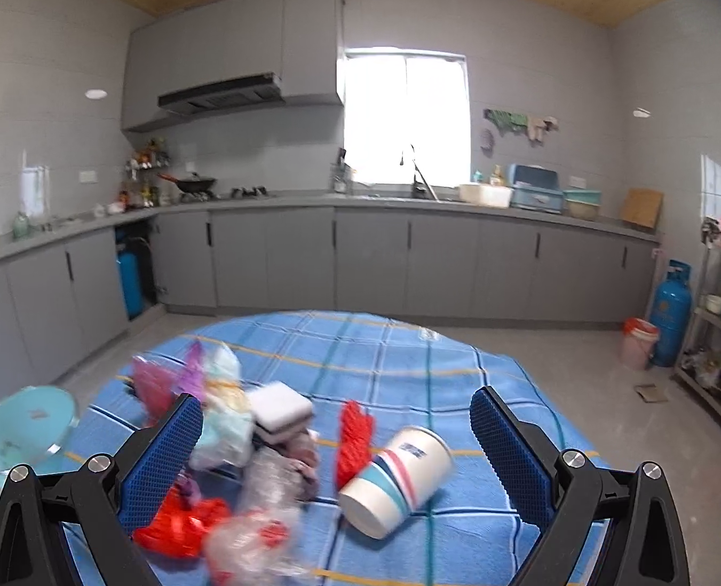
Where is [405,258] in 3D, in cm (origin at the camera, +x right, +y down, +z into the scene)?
(26.7, -20.2, 192.1)

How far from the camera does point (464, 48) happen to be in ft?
6.48

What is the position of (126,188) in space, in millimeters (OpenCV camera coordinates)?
(-1867, -866, 2079)

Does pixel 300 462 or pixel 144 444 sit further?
pixel 300 462

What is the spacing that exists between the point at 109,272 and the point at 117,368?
0.55 metres

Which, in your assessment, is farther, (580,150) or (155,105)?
(580,150)

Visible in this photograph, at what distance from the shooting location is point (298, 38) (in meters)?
1.70

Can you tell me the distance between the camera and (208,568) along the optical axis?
0.13 meters

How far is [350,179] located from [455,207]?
0.86m

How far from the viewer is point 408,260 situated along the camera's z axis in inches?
75.80

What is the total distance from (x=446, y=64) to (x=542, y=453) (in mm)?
2782

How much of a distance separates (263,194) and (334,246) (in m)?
0.69

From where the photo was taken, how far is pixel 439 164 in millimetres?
2283

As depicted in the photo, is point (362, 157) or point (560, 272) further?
point (362, 157)

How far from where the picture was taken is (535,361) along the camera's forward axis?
5.403 ft

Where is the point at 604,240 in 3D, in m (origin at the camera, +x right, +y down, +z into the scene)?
(1.700, -0.369, 1.806)

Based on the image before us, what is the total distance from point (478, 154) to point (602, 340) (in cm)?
162.7

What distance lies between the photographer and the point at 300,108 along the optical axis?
217.9 cm

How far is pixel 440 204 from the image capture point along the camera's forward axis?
1.80 metres

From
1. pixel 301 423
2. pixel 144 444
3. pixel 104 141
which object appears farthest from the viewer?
pixel 104 141

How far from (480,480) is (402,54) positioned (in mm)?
2723

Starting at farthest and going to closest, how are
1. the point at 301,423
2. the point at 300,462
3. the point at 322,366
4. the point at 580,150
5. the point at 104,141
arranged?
1. the point at 580,150
2. the point at 104,141
3. the point at 322,366
4. the point at 301,423
5. the point at 300,462

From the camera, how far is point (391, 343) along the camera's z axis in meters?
0.54
